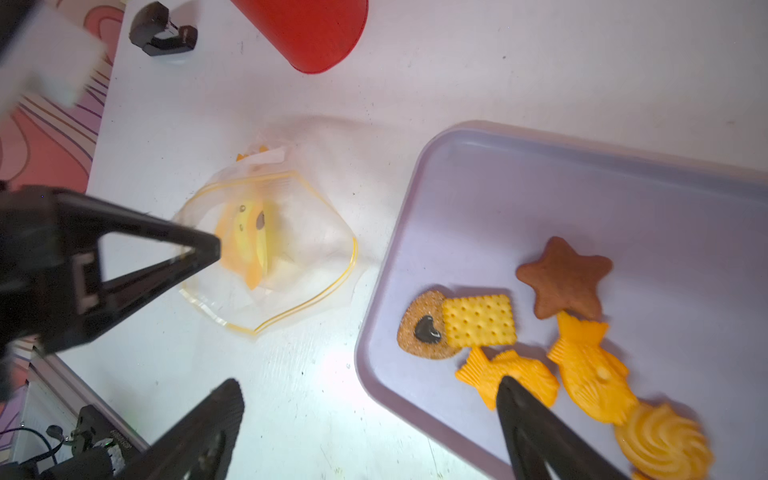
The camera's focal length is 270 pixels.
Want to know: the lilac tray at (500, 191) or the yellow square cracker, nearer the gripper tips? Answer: yellow square cracker
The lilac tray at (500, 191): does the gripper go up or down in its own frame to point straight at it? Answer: up
